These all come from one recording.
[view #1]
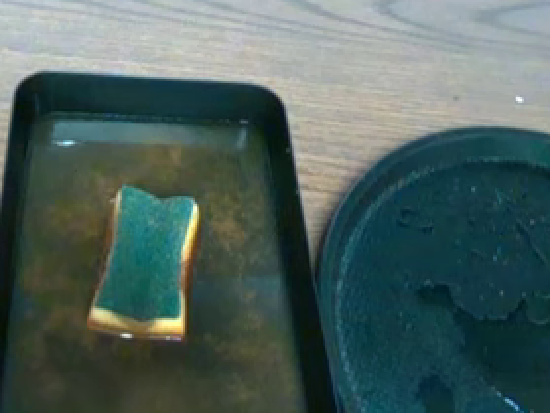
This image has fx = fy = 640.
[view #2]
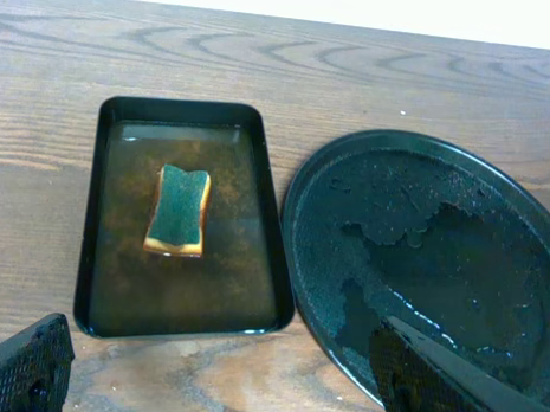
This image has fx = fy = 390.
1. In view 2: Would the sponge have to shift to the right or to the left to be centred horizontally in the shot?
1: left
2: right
2: right
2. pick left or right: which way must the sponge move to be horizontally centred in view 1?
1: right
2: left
1: right
